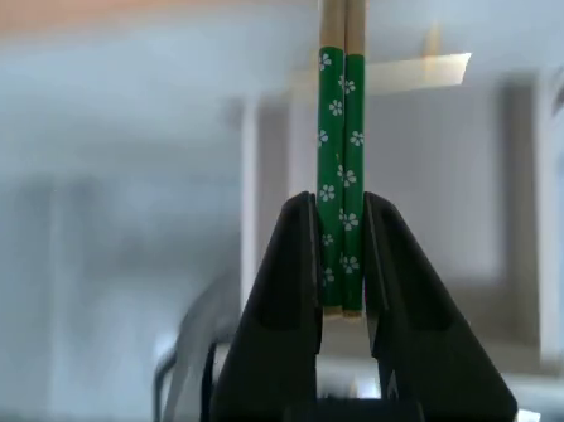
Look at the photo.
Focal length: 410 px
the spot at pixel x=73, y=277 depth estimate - 125 centimetres
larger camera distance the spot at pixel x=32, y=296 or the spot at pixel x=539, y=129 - The spot at pixel x=32, y=296
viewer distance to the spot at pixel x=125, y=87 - 37 centimetres
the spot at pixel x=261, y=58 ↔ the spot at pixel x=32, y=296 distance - 118 centimetres
